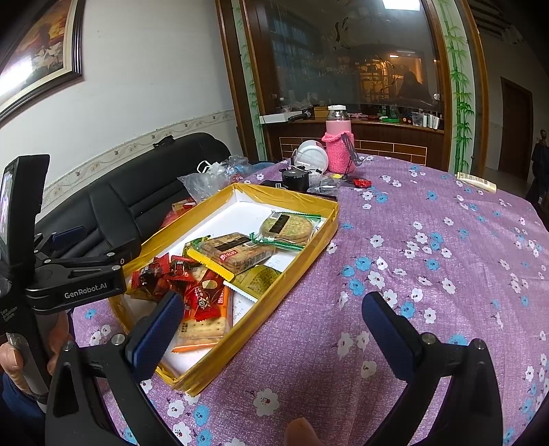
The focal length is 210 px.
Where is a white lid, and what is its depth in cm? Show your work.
Pixel: (311, 155)
Opposite edges: (296, 150), (328, 160)
Span in the image = sqrt((328 - 296)^2 + (160 - 150)^2) = 34 px
Actual span ≈ 8.4 cm
Distance = focal length * actual span / span in the image = 210 * 8.4 / 34 = 51.9 cm
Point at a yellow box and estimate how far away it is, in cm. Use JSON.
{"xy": [193, 381], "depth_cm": 13.9}
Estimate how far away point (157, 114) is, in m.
1.167
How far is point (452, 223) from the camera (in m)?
0.288
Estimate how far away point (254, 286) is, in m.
0.213
